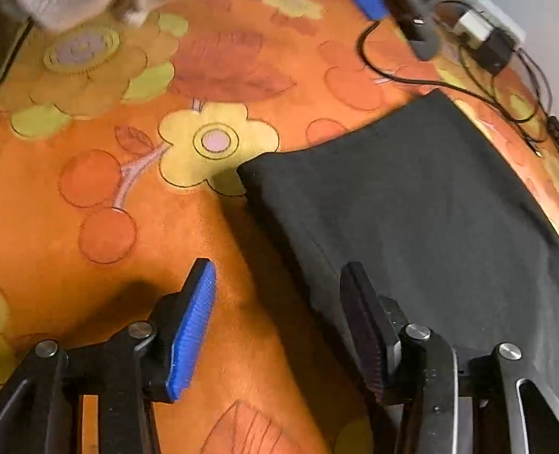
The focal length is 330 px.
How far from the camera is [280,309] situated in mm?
146

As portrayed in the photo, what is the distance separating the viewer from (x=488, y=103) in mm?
284

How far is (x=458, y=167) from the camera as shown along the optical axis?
20.8 centimetres

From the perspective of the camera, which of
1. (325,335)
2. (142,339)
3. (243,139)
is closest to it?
(142,339)

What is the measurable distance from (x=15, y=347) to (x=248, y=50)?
9.24 inches

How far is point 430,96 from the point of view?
0.238 m

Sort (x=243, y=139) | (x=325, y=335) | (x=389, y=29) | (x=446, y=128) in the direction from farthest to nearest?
(x=389, y=29) > (x=446, y=128) > (x=243, y=139) > (x=325, y=335)

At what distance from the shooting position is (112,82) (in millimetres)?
175

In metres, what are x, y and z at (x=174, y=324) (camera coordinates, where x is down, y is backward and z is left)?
(0.026, -0.081, 0.027)

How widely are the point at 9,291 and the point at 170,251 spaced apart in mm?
87

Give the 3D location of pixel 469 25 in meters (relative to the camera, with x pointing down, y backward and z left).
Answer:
(-0.258, -0.321, -0.258)

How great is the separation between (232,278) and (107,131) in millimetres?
110

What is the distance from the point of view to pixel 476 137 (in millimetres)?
234

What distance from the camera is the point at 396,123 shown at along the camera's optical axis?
20.4 cm

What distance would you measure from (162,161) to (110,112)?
5.0 cm

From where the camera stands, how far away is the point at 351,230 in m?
0.157

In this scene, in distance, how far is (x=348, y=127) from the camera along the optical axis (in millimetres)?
200

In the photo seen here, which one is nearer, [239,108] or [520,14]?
[239,108]

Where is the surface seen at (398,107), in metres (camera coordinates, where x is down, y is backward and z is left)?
(-0.089, -0.226, -0.091)

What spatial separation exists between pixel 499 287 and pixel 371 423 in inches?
4.61

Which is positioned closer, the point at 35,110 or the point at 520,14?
the point at 35,110

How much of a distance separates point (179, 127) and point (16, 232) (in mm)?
110

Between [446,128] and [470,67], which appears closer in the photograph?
[446,128]
